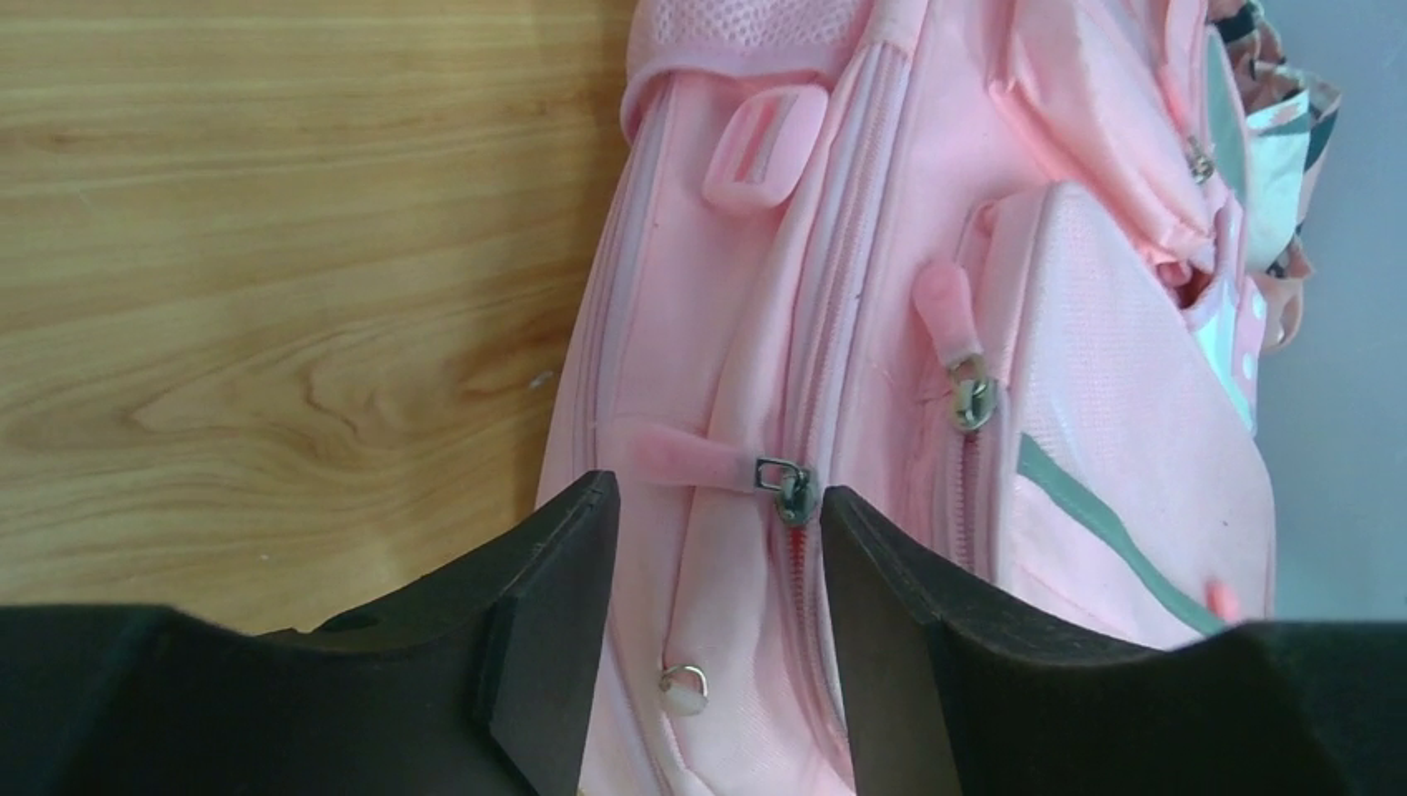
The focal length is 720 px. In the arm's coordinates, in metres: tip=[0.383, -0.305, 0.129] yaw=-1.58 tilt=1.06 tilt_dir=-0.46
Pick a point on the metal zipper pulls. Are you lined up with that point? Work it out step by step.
Metal zipper pulls: at (782, 485)
Spot straight below the gripper: (701, 492)
Error right in the image ≈ 0.010 m
Error up in the image ≈ 0.002 m
Image right, in the arm's axes = (cos(yaw), sin(yaw)) = (cos(-1.58), sin(-1.58)) = (-0.009, -1.000)
Image up, in the arm's axes = (-sin(yaw), cos(yaw)) = (1.000, -0.009)
Move = error right × image right + error up × image up = 0.010 × (-0.009, -1.000) + 0.002 × (1.000, -0.009) = (0.002, -0.010) m
New position = tip + move = (0.383, -0.305) + (0.002, -0.010) = (0.385, -0.315) m
Distance to move = √(0.002² + (-0.010)²) = 0.010 m
Lined up (within 0.02 m)? 0.010 < 0.02, so yes
